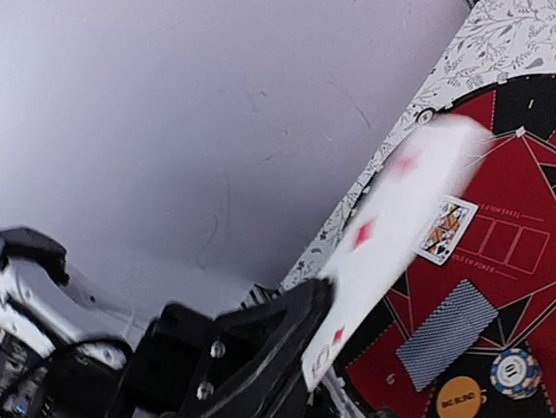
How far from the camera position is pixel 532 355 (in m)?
0.28

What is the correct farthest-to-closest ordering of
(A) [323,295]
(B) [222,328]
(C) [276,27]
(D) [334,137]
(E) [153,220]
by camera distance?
(D) [334,137] > (E) [153,220] > (C) [276,27] > (B) [222,328] > (A) [323,295]

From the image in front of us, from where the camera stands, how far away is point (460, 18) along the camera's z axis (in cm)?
71.5

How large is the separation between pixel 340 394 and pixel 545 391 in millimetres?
253

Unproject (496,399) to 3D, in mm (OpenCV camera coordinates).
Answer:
(198, 170, 301)

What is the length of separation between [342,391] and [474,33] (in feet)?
2.00

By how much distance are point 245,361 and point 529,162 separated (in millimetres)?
404

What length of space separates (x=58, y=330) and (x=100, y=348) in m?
0.04

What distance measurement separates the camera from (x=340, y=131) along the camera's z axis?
717 mm

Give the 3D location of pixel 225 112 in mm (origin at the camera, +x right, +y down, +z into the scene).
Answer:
(-85, -158, 647)

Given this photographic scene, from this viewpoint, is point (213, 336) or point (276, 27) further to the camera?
point (276, 27)

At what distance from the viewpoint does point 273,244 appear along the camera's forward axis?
0.75m

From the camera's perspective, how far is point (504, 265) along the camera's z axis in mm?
370

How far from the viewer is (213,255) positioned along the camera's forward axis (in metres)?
0.72

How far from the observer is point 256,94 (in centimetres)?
65.3

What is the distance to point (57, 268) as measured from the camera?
1.241 ft

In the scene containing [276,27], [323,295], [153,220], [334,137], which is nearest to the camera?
[323,295]

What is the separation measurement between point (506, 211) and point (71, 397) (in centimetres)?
43.8

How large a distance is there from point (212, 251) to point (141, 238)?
0.13 metres

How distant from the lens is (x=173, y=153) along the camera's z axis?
25.30 inches

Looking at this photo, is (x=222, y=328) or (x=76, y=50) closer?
(x=222, y=328)

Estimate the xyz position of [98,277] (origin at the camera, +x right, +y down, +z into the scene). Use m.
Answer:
(-0.320, 0.120, 0.668)

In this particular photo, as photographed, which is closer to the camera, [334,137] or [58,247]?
[58,247]
